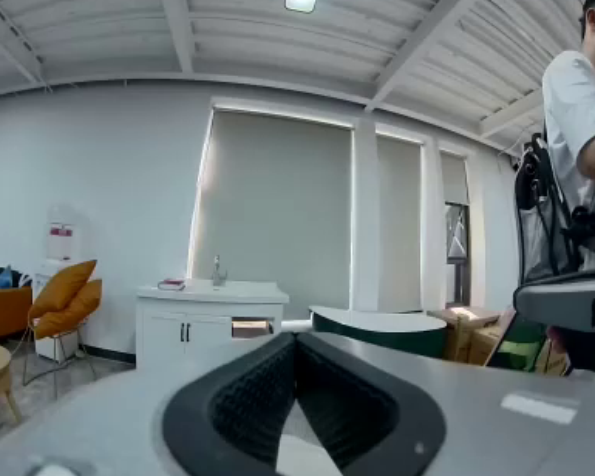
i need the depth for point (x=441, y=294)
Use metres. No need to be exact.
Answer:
2.37 metres
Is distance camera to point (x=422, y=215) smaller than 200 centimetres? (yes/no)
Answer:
No
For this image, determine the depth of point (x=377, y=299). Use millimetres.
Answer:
2240 millimetres
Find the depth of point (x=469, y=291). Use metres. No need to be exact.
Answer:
2.90 metres
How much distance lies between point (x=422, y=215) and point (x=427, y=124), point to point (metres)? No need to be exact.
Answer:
1.21 metres
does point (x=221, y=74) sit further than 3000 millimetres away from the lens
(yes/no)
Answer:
No
